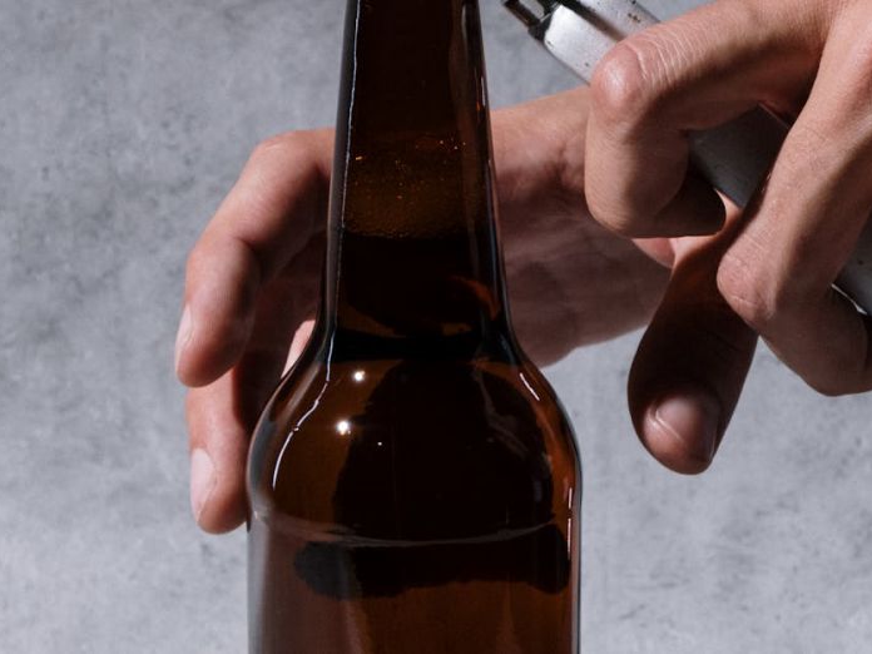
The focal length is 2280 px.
Does the bottle body at (415, 511) measure less than 10 centimeters from side to side?
Yes.
What is the distance between the camera and the bottle body at (415, 511)? Use centimetres.
41.9
